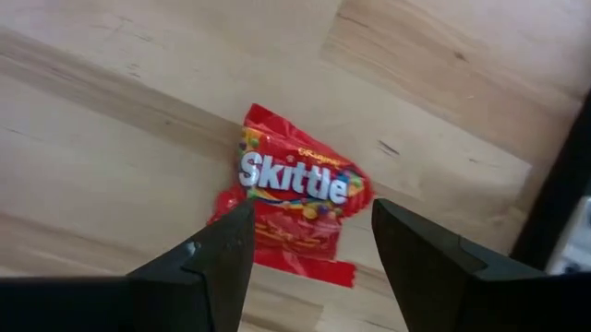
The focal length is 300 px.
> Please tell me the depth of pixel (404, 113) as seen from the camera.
15 cm.
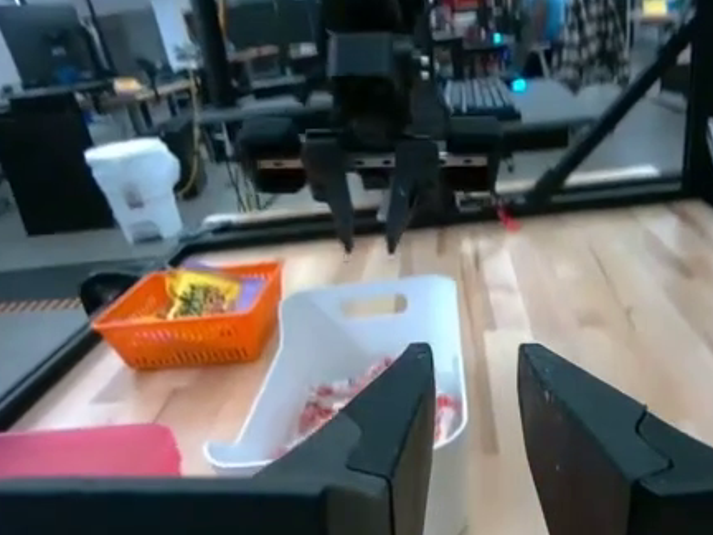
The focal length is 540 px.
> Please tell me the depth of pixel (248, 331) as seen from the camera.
49 cm.
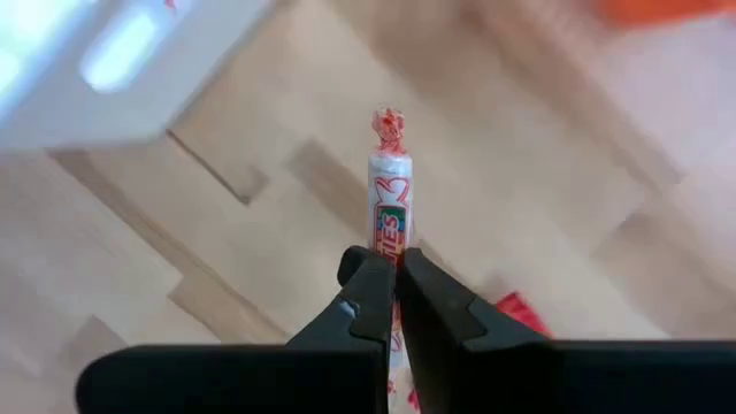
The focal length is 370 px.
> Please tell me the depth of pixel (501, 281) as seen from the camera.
17 cm.
